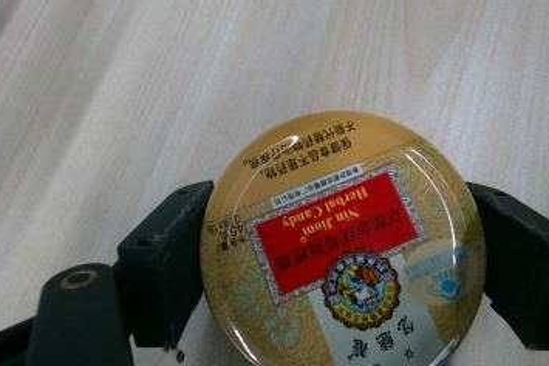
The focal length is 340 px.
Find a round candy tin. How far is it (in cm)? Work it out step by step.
Pixel: (344, 254)
Edge pixels: (203, 238), (483, 238)
Size in pixels = 483 - 203 = 280 px
Real size ≈ 6.1 cm
Depth = focal length · real size / size in pixels = 340 · 6.1 / 280 = 7.4 cm
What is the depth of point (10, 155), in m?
0.113
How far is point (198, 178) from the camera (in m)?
0.111
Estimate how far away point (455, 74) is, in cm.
11.9
